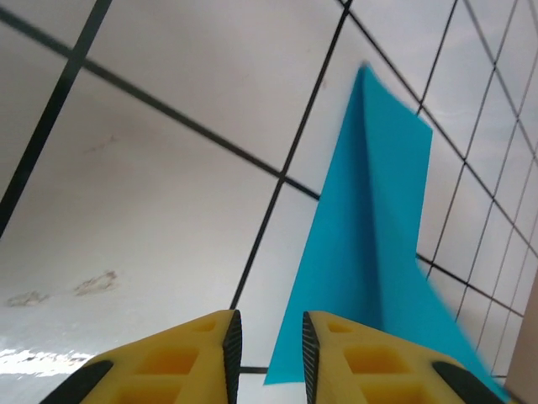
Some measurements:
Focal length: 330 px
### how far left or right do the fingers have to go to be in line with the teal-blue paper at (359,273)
2.4 inches to the right.

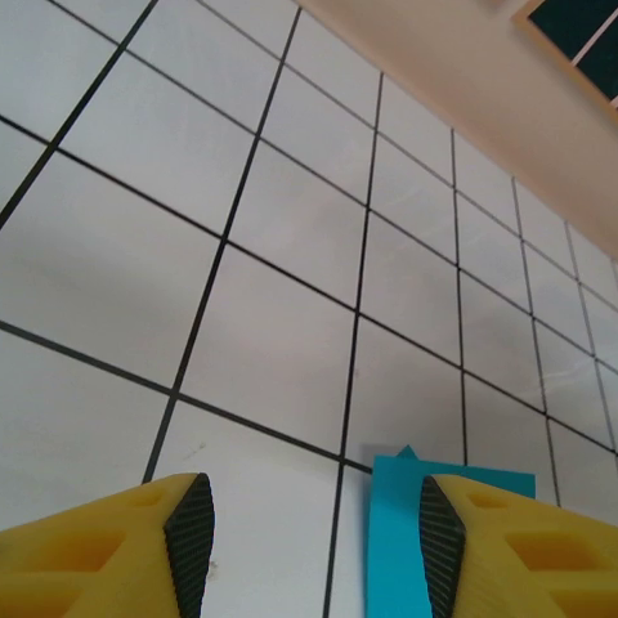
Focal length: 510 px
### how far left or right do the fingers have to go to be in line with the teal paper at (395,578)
1.6 inches to the right.

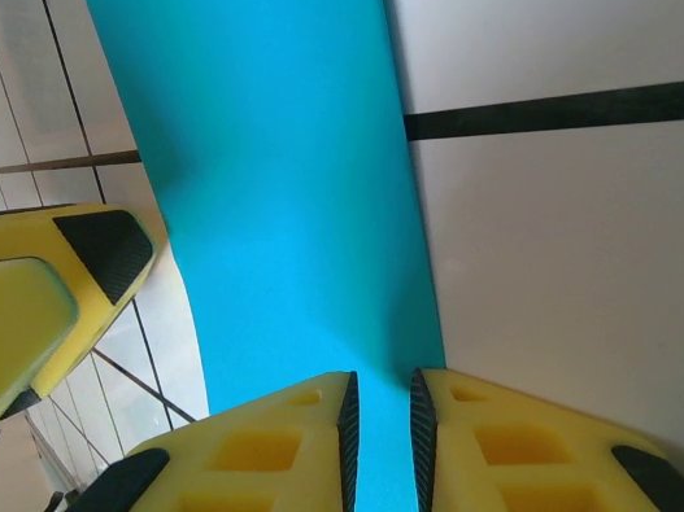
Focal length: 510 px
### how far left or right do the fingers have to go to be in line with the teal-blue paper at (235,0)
1.2 inches to the left.

